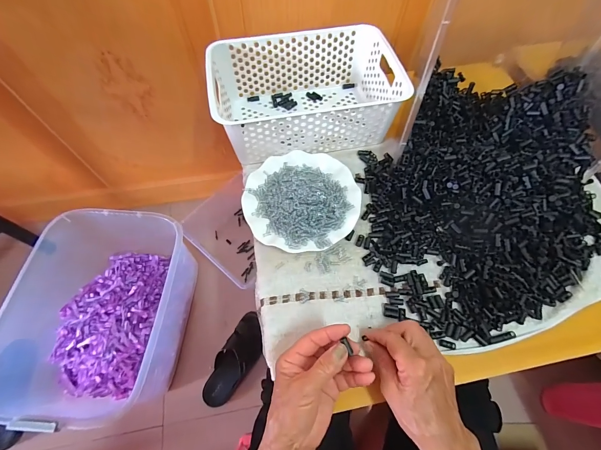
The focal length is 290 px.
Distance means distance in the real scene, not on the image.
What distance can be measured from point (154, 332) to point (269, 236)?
39.6 cm

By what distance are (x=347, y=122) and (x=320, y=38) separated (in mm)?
190

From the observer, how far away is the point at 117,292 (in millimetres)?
812

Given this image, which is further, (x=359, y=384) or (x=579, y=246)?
(x=579, y=246)

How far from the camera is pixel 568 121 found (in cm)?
43.8

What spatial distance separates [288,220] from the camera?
0.429 m

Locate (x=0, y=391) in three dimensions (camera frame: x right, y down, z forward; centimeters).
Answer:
(-75.5, 42.0, 71.7)

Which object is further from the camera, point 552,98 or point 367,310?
point 552,98

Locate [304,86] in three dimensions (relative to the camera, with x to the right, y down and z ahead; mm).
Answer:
(9, -285, 587)

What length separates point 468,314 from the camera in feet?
1.266

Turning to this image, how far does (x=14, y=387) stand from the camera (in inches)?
29.29

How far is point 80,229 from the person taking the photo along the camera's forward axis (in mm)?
800

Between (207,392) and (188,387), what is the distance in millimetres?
58

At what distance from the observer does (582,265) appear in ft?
1.364

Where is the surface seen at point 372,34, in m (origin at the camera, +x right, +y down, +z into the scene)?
(0.129, -0.340, 0.507)

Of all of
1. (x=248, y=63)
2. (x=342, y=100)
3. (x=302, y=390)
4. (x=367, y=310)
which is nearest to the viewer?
(x=302, y=390)

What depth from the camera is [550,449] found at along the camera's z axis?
2.334ft

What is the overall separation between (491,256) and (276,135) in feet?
1.199

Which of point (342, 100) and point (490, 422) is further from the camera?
point (342, 100)

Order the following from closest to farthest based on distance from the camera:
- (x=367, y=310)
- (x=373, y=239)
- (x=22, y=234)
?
(x=367, y=310), (x=373, y=239), (x=22, y=234)

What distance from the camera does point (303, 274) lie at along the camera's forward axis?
420 millimetres

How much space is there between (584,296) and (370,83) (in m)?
0.493

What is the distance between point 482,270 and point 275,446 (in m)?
0.338
